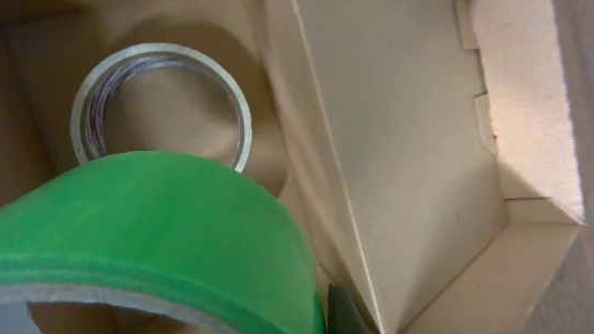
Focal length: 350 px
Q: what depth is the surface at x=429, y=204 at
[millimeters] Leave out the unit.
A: 170
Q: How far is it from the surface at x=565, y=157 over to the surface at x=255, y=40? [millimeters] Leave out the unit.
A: 188
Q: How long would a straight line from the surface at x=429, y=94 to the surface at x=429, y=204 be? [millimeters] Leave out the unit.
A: 55
